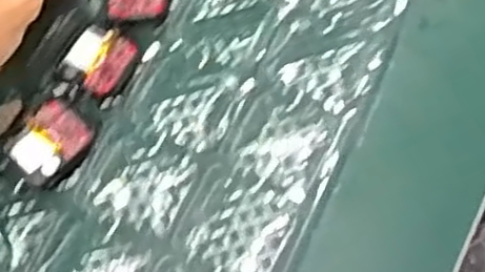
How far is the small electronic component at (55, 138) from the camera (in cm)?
39.7
